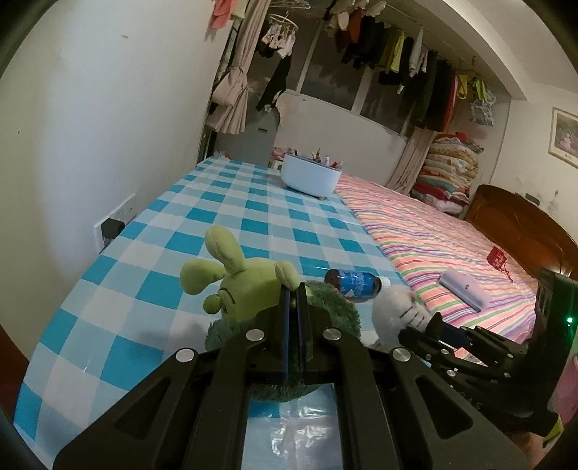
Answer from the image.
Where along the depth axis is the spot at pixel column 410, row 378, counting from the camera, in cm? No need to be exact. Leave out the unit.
5
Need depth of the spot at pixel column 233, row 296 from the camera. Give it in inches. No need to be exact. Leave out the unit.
5
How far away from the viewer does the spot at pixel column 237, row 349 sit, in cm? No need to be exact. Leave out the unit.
7
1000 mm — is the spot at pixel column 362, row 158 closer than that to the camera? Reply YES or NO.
NO
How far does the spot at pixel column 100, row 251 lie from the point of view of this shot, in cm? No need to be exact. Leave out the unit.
46
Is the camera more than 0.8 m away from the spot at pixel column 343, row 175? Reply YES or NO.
YES
